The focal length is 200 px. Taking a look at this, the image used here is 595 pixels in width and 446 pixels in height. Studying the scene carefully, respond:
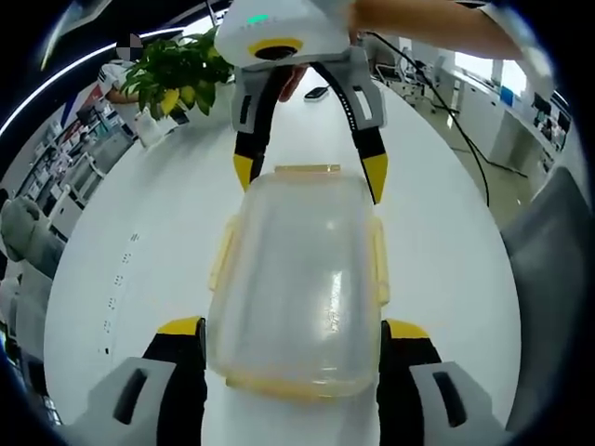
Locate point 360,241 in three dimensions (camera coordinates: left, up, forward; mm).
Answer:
(-52, -8, 148)

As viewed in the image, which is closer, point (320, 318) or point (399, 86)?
point (320, 318)

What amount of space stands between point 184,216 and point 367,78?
29.2 centimetres

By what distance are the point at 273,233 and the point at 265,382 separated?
0.113 meters

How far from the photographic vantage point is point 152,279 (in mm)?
214

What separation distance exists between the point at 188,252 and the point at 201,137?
1.202ft

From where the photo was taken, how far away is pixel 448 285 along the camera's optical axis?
0.154 metres

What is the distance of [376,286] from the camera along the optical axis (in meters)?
0.126

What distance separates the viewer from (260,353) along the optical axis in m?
0.112

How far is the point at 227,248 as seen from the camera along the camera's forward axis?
0.152m

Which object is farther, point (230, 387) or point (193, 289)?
point (193, 289)

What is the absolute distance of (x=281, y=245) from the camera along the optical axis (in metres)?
0.154

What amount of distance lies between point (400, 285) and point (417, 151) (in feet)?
0.828

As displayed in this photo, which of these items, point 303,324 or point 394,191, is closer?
point 303,324

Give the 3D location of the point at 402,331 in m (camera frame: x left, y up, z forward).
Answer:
(-0.058, -0.055, 0.085)

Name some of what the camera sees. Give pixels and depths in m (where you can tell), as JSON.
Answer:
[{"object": "cable", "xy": [458, 129]}, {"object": "clear plastic container", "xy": [298, 278]}, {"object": "white table", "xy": [129, 232], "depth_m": 0.280}, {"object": "potted plant", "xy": [181, 80], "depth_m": 0.270}]

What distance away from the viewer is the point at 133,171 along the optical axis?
0.451 m

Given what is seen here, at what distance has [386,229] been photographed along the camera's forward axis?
20.7 cm
